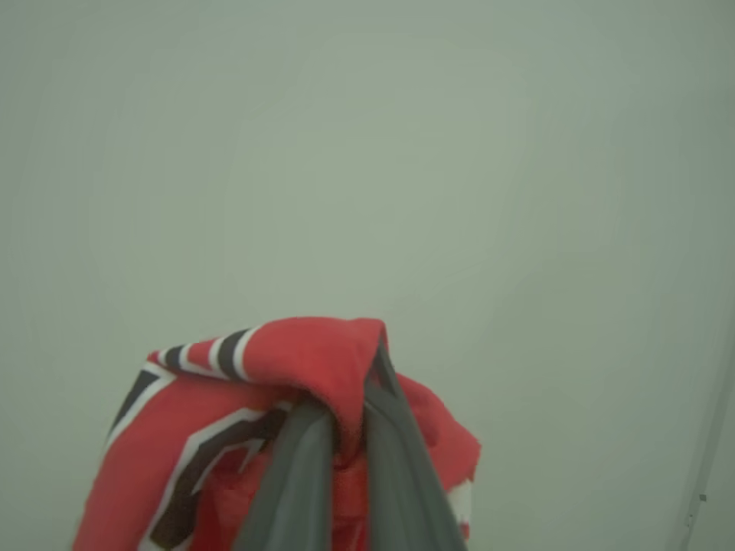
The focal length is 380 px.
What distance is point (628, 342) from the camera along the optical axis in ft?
2.454

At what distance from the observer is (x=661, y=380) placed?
769 millimetres

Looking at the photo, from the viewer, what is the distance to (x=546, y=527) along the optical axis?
2.506 feet

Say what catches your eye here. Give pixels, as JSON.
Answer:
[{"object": "red jersey", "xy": [285, 360]}]

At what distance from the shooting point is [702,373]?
77.8cm

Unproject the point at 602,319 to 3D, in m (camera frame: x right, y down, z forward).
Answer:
(0.446, 0.085, 0.733)

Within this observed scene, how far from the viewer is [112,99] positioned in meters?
0.499

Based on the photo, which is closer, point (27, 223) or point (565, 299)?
point (27, 223)

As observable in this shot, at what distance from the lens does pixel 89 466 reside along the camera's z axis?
1.580ft

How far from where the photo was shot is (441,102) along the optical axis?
0.687m

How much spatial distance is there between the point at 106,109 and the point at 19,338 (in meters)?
0.326

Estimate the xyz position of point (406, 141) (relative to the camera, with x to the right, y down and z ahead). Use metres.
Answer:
(0.065, -0.229, 0.667)

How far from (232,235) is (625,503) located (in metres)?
0.982

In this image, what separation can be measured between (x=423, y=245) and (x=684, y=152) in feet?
1.670

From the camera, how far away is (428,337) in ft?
2.236

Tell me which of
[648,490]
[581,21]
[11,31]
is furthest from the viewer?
[648,490]

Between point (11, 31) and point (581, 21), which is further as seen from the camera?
point (581, 21)

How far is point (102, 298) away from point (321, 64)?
0.478 m
